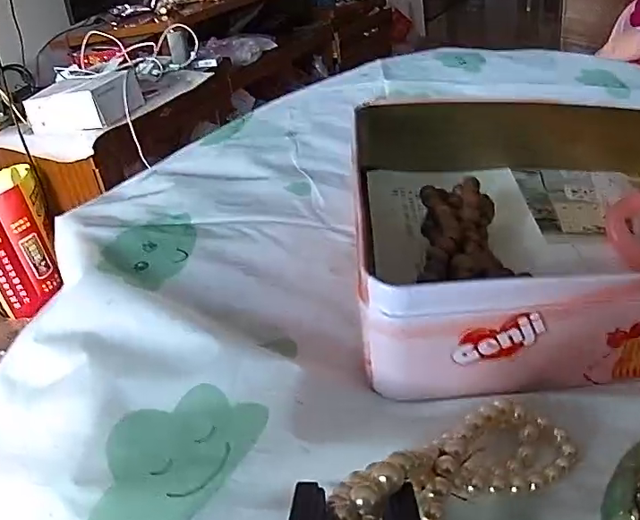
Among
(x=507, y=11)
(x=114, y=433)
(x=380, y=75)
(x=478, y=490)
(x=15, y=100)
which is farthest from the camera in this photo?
(x=507, y=11)

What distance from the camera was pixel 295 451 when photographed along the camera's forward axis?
0.504 feet

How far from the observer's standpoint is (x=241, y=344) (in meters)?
0.191

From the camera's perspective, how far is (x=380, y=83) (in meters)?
0.403

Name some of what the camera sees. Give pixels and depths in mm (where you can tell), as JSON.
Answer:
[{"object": "pearl necklace", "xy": [487, 453]}, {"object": "dark bead string", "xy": [456, 229]}, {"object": "pink tin", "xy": [594, 341], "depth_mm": 161}, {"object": "cloud-print sheet", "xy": [165, 368], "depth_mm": 183}]

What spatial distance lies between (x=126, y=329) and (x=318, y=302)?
76mm

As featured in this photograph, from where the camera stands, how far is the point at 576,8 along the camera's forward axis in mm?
2668

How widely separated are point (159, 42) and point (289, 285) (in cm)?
115.2

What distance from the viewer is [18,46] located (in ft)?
3.973

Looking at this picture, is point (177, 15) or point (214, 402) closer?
point (214, 402)

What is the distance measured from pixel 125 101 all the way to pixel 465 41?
2.395 m

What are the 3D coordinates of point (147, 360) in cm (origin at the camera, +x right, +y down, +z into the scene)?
(-6.2, 3.4, 18.7)

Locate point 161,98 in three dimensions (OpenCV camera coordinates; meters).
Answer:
(-0.335, -0.353, 1.109)

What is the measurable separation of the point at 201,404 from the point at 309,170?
0.558 ft

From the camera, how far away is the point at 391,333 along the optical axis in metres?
0.162

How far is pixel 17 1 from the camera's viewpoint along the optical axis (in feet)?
3.817

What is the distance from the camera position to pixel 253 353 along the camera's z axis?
0.187m

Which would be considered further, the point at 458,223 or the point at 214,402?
the point at 458,223
